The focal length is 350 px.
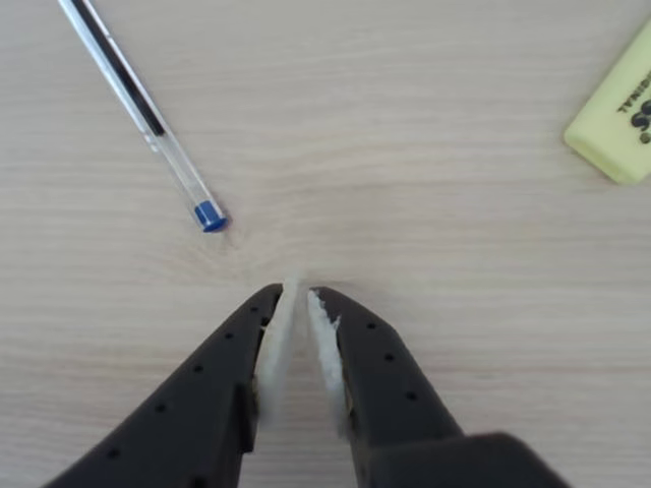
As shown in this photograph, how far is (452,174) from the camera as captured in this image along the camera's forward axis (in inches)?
4.73

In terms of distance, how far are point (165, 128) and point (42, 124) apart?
52 mm

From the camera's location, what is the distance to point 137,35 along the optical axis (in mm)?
136

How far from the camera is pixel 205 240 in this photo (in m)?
0.129

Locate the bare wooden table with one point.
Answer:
(427,184)

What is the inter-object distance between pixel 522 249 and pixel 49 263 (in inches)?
6.70

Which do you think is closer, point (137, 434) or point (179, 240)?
point (137, 434)

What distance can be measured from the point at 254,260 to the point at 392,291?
0.161ft

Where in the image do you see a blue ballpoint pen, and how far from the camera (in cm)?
(153, 131), 13.2 cm

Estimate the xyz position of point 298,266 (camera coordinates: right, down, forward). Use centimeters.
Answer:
(0.1, 0.0, 12.5)

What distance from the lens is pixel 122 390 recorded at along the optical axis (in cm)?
13.0

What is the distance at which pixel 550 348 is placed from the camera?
0.371 feet

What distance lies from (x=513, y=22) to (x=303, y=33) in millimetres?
73

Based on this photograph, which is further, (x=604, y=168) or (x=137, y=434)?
(x=604, y=168)

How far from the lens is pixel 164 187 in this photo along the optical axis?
132 mm

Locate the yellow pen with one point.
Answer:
[618,116]

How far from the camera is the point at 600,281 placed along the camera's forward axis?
0.112m

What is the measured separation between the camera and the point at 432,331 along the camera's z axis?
0.118 m

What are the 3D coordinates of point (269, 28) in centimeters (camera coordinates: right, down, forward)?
(-1.0, -8.8, 13.0)
